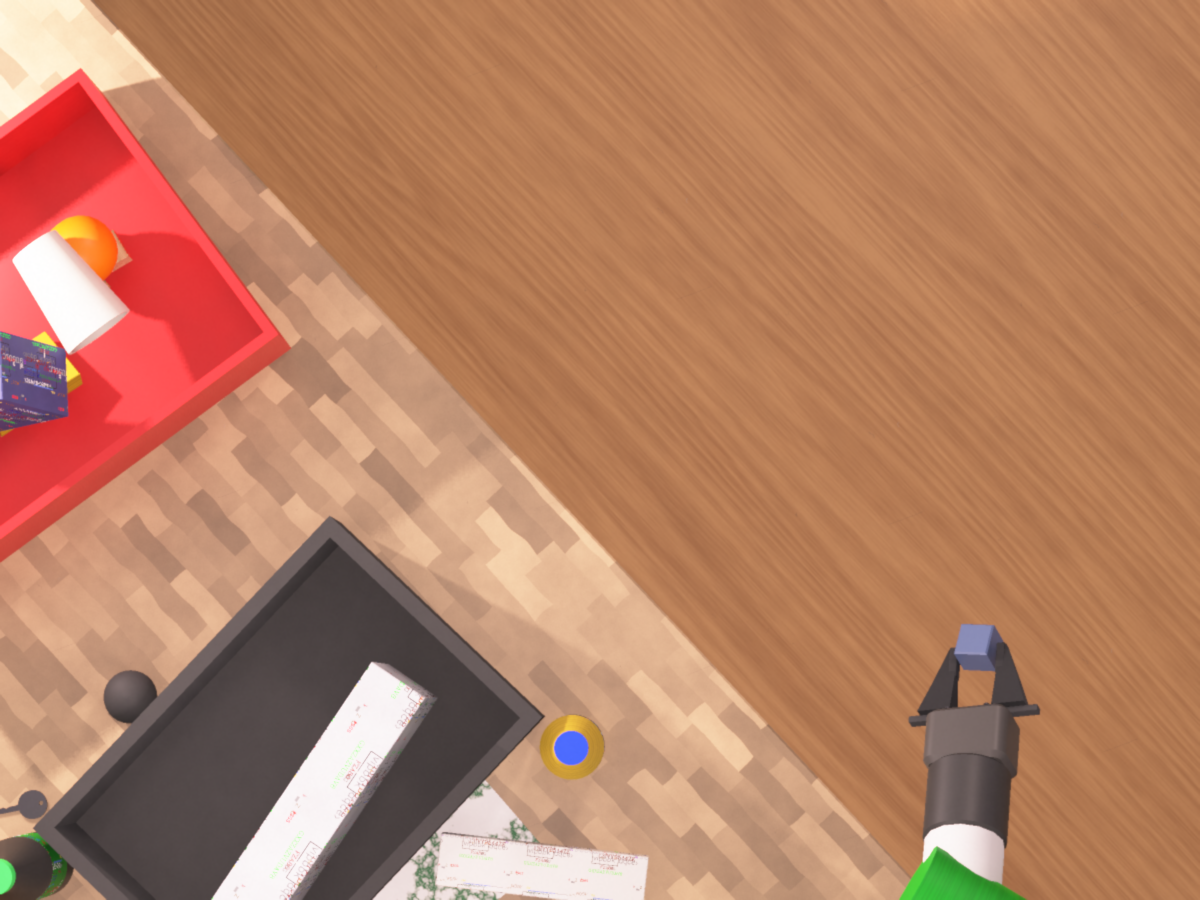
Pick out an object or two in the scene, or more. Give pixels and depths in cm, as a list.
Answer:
- cup (68, 291): 296.0 cm
- block (977, 647): 282.6 cm

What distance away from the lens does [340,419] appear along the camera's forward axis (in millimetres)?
3098

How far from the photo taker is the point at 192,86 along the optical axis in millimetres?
3900

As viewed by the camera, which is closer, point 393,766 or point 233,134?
point 393,766

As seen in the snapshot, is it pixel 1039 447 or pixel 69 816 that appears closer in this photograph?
pixel 69 816

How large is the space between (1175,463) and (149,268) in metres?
1.331

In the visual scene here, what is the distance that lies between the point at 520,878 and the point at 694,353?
0.998 meters

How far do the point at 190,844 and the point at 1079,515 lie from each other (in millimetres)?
1251

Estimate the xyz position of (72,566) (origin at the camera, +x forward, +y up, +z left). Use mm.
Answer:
(3089, -108, 487)

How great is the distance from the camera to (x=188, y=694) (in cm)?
301.3

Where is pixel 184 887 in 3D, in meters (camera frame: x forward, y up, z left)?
(3.064, -0.401, 0.381)

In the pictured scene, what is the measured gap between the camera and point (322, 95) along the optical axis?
389.8cm

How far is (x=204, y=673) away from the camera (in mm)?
2987

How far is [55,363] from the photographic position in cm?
296.9

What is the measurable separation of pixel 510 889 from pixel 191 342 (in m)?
0.584

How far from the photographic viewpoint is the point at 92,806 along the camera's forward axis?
3070 mm

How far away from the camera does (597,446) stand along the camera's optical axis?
386.6 cm
